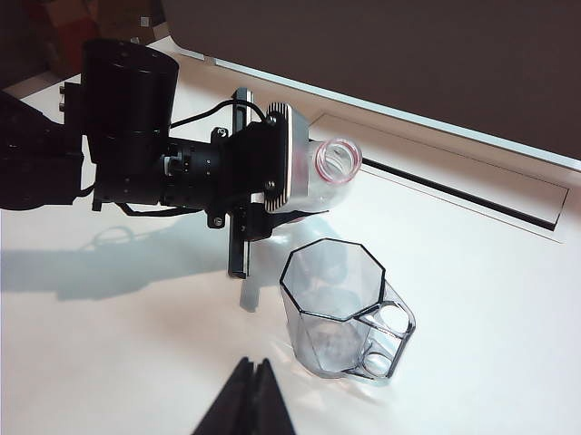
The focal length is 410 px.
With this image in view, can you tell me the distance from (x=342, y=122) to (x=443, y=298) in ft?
1.188

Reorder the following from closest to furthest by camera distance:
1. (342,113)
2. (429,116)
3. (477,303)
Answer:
(477,303), (429,116), (342,113)

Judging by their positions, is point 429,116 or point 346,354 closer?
point 346,354

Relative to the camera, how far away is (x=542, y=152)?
0.582 m

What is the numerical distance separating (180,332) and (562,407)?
1.121 feet

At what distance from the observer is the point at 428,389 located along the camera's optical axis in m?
0.356

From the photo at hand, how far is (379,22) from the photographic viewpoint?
23.55 inches

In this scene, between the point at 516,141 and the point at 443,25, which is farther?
the point at 516,141

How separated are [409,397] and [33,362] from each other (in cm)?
34.2

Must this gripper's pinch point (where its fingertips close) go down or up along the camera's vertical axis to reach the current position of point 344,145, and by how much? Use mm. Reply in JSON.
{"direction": "up", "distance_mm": 87}

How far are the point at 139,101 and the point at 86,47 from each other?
0.148 ft

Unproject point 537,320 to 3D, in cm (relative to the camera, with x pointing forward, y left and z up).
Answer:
(40.2, -23.5, -10.1)

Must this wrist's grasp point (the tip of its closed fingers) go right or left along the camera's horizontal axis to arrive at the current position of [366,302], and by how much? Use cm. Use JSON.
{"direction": "right", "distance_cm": 6.8}

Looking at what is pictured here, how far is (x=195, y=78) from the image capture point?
829mm

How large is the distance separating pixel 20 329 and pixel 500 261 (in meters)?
0.505

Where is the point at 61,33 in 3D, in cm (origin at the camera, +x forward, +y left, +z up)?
(242.1, 137.1, 106.8)

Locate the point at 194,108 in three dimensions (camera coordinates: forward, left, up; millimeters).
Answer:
(739, 180, 193)

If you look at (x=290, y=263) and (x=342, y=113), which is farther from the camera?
(x=342, y=113)

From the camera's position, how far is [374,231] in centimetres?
49.8

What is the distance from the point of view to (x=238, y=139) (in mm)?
319

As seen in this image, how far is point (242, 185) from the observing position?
31.1cm

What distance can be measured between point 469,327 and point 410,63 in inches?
15.50

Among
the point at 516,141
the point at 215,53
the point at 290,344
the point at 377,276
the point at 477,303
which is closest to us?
the point at 377,276

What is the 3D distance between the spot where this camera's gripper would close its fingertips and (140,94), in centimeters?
24.1

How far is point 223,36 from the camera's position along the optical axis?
0.802m

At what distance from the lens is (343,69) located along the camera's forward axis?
26.99 inches

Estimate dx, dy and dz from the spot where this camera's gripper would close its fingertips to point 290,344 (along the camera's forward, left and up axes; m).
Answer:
(0.295, -0.004, -0.085)
